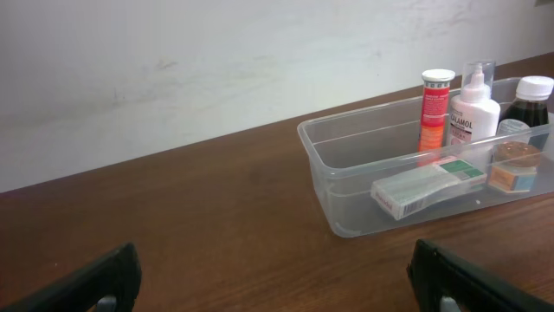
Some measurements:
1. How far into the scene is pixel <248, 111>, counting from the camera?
24.7 inches
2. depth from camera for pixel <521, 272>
10.0 inches
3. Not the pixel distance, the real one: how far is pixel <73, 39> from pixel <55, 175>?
11.2 inches
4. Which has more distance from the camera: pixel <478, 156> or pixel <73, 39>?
pixel <73, 39>
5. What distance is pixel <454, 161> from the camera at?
11.0 inches
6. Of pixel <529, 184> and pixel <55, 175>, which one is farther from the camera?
pixel <55, 175>
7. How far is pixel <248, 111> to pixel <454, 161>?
17.2 inches
